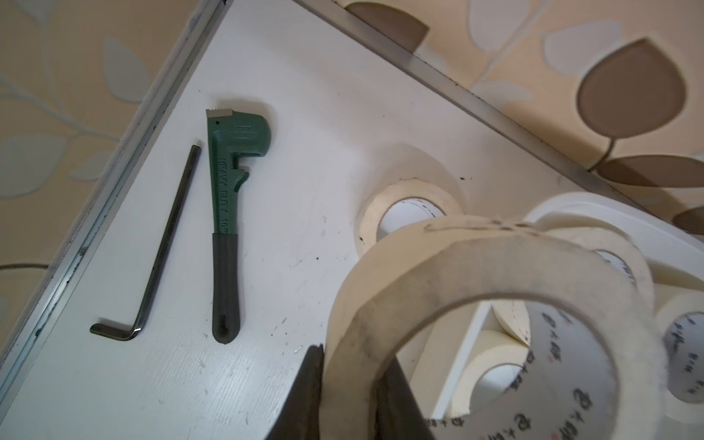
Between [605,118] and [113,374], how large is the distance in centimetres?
56.6

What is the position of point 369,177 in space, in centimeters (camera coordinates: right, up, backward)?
(2.2, 4.4, -27.9)

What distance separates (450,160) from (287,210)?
19.7cm

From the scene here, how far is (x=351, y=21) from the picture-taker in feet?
0.94

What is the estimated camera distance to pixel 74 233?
29.3 centimetres

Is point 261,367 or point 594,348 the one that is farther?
point 261,367

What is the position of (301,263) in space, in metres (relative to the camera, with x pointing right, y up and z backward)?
(-0.054, -0.047, -0.272)

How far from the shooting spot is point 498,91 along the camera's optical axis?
290 millimetres

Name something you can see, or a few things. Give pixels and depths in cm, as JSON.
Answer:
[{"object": "green pipe wrench", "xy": [228, 182], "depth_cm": 24.7}]

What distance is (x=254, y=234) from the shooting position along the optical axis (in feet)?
0.88

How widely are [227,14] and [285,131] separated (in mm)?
134

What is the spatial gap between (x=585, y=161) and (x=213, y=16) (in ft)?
1.58

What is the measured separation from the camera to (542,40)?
0.726 ft

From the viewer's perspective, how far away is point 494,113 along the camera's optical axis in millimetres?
312

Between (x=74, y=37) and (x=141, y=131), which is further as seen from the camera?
(x=141, y=131)

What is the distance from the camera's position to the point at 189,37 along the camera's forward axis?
0.29 m

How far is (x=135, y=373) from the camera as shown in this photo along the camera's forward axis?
255 mm

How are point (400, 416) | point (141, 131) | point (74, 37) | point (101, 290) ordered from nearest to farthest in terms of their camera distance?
point (400, 416), point (74, 37), point (101, 290), point (141, 131)
